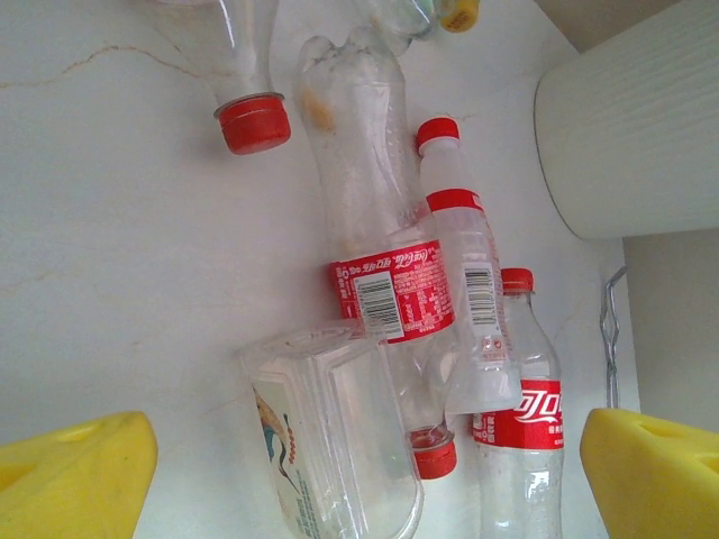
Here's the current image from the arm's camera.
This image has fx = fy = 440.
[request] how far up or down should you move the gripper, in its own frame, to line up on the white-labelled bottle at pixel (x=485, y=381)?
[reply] In the gripper's frame, the vertical correction needed to align with the white-labelled bottle at pixel (x=485, y=381) is 9.8 centimeters down.
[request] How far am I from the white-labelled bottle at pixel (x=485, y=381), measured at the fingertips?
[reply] The white-labelled bottle at pixel (x=485, y=381) is 18.1 centimeters away.
